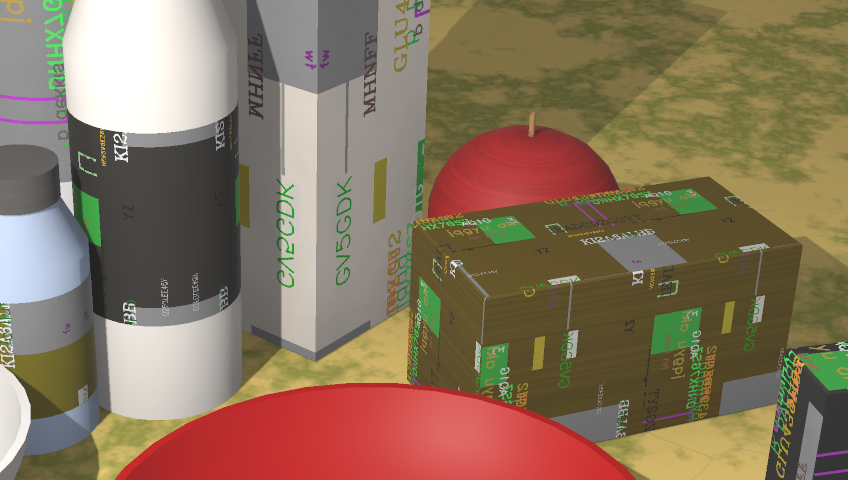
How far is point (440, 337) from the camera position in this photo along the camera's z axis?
577 mm

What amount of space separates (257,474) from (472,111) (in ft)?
1.27

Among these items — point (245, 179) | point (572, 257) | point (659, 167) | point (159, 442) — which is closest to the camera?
point (159, 442)

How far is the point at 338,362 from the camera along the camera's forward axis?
0.63 meters

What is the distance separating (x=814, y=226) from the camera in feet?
2.48

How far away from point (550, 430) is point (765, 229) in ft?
0.41

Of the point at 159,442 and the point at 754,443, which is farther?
the point at 754,443

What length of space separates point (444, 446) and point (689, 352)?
0.344ft

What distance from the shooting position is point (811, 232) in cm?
75.0

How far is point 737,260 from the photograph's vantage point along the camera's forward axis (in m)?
0.57

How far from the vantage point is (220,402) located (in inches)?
23.48

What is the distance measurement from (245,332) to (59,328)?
0.11 metres

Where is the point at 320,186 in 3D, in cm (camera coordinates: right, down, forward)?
(-3.9, -2.0, 59.4)

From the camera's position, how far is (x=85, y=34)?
529 millimetres

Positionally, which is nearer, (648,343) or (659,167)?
(648,343)

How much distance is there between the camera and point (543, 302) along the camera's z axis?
544mm

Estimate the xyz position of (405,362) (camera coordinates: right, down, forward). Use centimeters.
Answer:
(-0.7, 4.9, 63.0)
